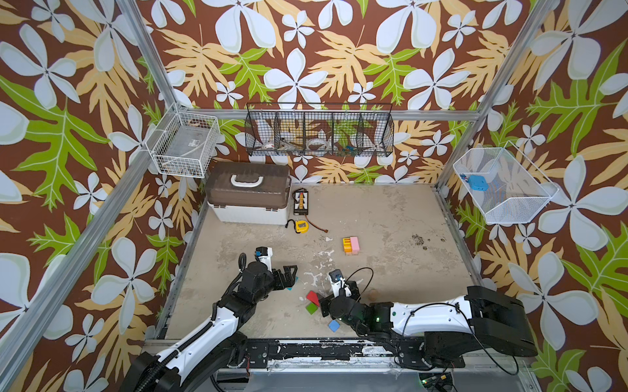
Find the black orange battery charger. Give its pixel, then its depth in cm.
(300, 201), 114.2 cm
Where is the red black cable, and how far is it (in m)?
(325, 230), 1.051 m
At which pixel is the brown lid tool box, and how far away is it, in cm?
(249, 201), 97.3 cm
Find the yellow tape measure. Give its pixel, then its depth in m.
(302, 226), 1.044 m
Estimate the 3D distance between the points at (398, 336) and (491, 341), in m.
0.198
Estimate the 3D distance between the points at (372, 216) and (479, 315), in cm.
66.0
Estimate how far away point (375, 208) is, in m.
1.137
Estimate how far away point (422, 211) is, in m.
1.132
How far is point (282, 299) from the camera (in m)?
0.870
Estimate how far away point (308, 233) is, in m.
1.055
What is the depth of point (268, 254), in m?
0.780
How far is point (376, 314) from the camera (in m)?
0.606
